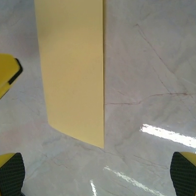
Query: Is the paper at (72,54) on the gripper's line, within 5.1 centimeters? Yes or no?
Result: yes
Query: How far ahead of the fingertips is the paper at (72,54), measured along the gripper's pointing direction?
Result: 12.3 centimeters
